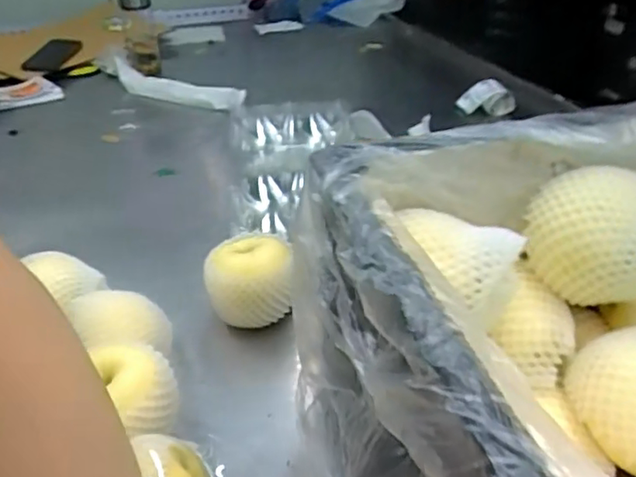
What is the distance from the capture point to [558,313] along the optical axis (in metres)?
0.454

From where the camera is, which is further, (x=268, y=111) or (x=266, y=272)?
(x=268, y=111)

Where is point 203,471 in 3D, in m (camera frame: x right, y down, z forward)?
(-0.083, 0.170, 0.445)

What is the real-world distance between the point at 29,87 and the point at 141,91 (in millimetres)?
220

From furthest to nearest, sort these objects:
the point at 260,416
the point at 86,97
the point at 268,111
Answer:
the point at 86,97
the point at 268,111
the point at 260,416

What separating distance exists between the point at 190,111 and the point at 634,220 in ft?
3.082

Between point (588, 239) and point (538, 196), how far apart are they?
53 mm

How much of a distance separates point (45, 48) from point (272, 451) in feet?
4.202

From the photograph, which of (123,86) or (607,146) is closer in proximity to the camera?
(607,146)

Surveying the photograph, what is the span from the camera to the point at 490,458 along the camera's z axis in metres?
0.224

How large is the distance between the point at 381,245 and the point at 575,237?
0.177m

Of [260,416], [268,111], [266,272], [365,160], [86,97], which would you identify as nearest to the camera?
[365,160]

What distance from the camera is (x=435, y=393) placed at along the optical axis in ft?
0.825

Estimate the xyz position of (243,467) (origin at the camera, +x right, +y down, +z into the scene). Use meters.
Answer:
(-0.065, 0.199, 0.530)

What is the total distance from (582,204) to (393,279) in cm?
20.0

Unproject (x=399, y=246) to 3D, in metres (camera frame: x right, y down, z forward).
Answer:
(0.046, 0.005, 0.342)

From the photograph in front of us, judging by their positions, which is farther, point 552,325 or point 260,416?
point 260,416

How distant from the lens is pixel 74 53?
144.9 cm

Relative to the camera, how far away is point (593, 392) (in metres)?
0.413

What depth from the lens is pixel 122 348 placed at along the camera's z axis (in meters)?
0.514

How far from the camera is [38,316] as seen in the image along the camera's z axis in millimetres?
241

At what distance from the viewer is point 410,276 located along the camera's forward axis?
1.004 feet

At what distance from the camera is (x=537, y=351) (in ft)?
1.451
